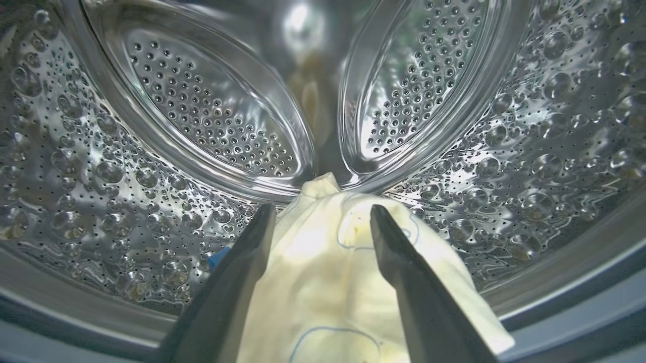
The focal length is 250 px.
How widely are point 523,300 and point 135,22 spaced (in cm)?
37.9

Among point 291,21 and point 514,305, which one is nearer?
point 514,305

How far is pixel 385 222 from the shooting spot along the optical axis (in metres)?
0.092

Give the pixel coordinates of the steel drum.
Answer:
(202,116)

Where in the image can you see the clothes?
(323, 282)

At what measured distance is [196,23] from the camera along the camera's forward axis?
24.3cm

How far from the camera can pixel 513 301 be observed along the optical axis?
13.9cm

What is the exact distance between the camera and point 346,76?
11.80 inches

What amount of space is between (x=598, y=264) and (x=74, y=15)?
41.4 centimetres

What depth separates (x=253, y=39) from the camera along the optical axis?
0.259 meters

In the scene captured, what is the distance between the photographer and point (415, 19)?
27.5 centimetres

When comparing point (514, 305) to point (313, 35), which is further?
point (313, 35)

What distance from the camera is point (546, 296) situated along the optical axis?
12.6cm

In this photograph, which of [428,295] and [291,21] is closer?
[428,295]

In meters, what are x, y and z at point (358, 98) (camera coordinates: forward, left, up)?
(0.309, -0.044, 0.095)

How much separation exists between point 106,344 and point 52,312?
3.1 cm

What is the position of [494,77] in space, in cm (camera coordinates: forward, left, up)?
(28.2, -19.9, 11.3)

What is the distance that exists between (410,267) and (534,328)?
11.1 cm

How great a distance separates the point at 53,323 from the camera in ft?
0.362
